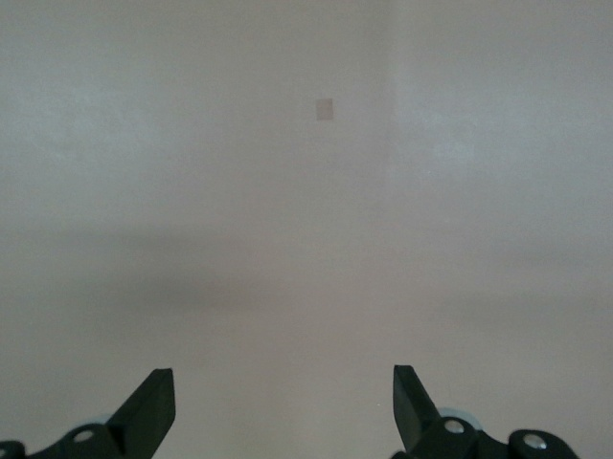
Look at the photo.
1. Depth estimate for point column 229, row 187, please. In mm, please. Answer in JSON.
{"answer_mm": 546}
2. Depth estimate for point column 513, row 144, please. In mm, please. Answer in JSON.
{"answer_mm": 541}
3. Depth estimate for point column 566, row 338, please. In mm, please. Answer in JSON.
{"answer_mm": 588}
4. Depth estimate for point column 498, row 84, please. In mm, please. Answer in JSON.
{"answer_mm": 528}
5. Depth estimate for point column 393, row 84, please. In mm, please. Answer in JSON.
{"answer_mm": 527}
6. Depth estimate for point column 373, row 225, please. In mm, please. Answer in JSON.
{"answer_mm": 557}
